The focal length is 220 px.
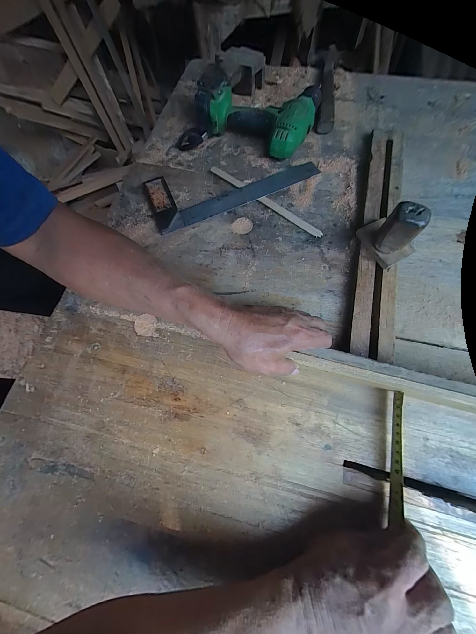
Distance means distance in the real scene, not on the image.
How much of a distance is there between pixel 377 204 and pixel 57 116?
7.147 ft

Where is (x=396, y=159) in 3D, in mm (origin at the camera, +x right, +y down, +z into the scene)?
(280, -279, 384)

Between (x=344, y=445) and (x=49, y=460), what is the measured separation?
366 mm

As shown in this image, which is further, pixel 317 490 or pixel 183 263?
pixel 183 263

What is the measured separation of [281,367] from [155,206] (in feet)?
1.155

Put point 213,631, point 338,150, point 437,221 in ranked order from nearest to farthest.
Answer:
point 213,631, point 437,221, point 338,150

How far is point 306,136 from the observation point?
0.408m

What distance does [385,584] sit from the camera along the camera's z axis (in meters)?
0.176

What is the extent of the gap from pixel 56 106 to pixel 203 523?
2.379 metres

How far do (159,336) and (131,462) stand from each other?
15.9cm

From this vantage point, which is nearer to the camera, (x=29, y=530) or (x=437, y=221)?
(x=29, y=530)

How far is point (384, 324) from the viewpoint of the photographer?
0.292 metres

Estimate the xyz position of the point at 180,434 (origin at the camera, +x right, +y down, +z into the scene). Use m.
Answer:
(-0.073, 0.149, 0.275)

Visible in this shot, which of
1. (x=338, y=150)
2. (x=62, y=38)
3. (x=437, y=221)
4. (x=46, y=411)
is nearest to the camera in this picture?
(x=46, y=411)

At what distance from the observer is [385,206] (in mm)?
353

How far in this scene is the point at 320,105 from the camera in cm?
41.9

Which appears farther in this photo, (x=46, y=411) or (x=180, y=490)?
(x=46, y=411)

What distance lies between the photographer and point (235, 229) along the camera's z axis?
1.222ft

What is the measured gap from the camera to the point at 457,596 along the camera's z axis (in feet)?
0.726

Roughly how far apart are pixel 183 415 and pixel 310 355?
0.178 m

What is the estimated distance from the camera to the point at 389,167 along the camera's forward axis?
37.9 cm

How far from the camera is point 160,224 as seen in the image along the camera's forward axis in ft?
1.246

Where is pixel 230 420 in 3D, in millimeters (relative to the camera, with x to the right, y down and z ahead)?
(-10, 133, 278)
